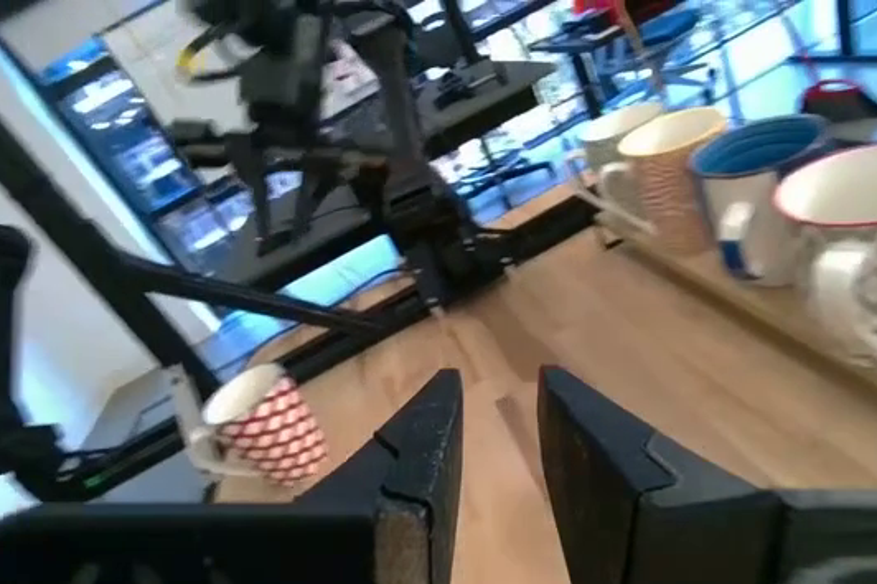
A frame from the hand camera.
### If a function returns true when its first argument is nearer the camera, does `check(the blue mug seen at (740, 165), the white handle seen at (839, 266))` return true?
no

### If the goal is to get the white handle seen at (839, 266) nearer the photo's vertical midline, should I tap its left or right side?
right

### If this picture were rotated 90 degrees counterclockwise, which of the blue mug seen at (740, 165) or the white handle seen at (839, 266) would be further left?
the blue mug

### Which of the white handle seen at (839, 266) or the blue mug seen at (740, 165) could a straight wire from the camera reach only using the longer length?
the blue mug

